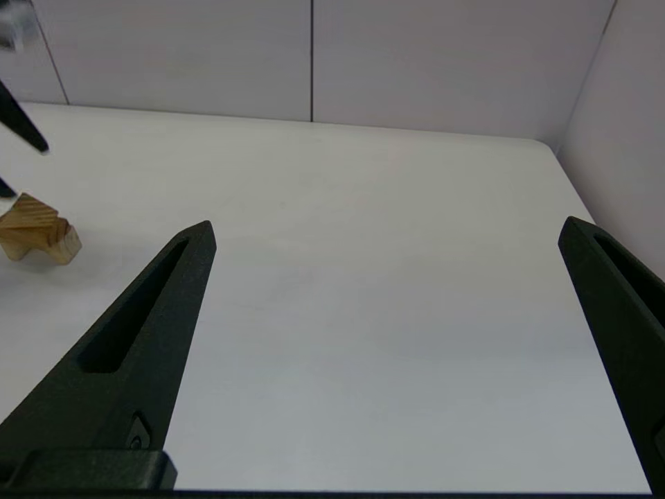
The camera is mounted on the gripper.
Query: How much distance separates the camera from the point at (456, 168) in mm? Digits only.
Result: 624
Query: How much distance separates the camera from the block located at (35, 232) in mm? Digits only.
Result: 422
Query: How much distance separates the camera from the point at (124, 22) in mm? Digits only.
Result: 621
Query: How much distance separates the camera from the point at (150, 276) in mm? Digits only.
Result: 100
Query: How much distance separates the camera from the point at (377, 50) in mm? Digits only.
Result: 618
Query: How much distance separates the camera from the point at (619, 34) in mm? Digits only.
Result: 543
